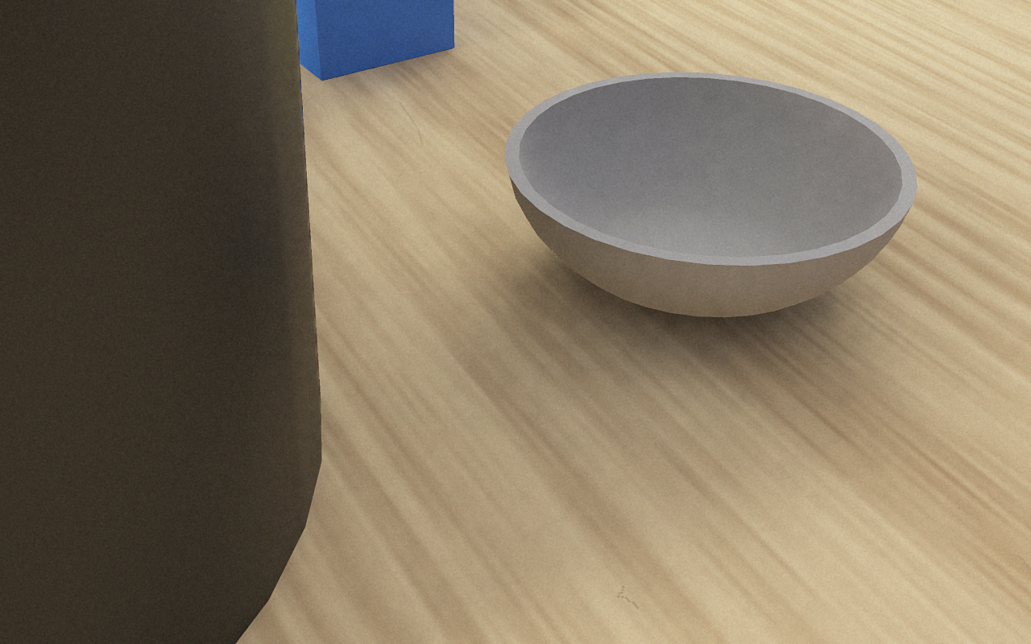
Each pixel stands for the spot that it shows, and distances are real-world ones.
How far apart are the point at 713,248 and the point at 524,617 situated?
11.3cm

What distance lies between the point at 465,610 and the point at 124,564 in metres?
0.059

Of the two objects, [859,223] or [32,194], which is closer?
[32,194]

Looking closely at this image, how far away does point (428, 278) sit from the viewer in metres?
0.277

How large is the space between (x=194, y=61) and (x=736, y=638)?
0.387ft

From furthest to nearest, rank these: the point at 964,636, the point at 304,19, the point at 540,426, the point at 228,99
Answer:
the point at 304,19 > the point at 540,426 > the point at 964,636 > the point at 228,99

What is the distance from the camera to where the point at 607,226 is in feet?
0.947

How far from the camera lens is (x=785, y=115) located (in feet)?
0.976

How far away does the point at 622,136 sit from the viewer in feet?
0.989

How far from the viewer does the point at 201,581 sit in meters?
0.177

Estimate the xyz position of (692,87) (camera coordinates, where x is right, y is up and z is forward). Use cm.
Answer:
(4.3, 5.6, 30.2)

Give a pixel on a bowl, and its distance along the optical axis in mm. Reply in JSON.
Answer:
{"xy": [708, 189], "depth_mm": 301}

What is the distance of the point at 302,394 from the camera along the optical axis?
8.01 inches

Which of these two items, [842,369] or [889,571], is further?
[842,369]

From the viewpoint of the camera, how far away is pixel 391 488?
0.728 feet

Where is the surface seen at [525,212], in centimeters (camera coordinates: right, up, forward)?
(0.2, 2.2, 25.8)

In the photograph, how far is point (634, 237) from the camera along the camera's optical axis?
0.935 ft

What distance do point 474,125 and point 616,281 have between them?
0.353 feet
